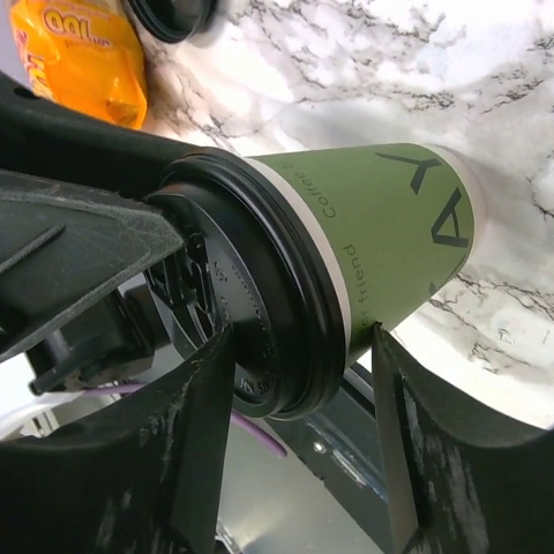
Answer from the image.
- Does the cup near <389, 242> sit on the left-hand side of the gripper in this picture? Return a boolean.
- false
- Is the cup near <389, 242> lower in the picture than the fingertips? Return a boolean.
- false
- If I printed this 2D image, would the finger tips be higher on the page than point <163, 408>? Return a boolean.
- true
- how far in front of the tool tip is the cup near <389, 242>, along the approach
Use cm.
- 1.7 centimeters
